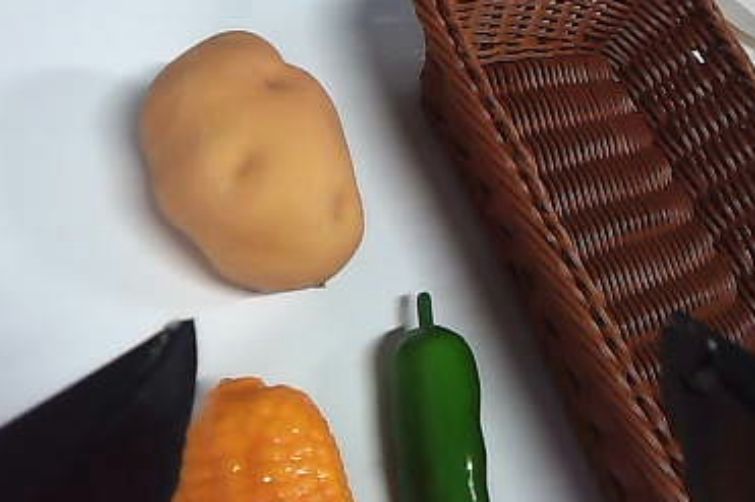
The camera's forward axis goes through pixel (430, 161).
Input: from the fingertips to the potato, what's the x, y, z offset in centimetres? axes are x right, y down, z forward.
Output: [-6.0, -3.7, 15.8]
